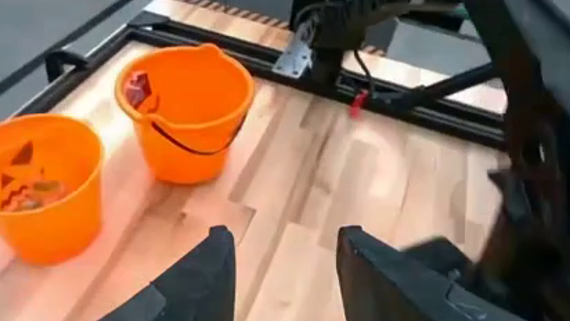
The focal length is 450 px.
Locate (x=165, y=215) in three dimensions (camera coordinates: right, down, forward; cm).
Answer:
(-15.4, 7.0, 56.3)

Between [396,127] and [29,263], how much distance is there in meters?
0.574

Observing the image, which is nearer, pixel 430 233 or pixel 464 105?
pixel 430 233

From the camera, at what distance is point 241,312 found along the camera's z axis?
0.488 metres

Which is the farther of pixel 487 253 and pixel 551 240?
pixel 487 253

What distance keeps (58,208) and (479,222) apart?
53.8cm

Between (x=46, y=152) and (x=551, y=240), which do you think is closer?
(x=551, y=240)

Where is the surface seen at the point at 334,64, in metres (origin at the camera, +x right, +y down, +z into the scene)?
(0.081, -0.161, 0.762)

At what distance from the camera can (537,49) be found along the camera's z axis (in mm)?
286

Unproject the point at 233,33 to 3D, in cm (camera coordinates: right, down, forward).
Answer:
(-10.5, -25.3, 89.4)

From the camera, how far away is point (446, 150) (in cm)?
74.1

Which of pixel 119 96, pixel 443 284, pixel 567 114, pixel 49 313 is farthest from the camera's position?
pixel 119 96

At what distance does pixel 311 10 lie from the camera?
83.5cm

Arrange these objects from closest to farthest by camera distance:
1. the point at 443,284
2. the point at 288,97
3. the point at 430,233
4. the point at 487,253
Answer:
the point at 443,284 < the point at 487,253 < the point at 430,233 < the point at 288,97

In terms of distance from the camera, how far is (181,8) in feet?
3.069

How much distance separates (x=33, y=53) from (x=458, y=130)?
221.3cm

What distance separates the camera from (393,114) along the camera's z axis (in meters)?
0.777

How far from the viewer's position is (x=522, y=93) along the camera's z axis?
282 millimetres

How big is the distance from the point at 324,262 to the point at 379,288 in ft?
1.584

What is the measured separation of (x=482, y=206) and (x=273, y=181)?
0.987 feet

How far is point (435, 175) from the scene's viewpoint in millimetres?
694

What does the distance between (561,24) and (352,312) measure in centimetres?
29.8

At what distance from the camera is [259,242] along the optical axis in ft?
1.826
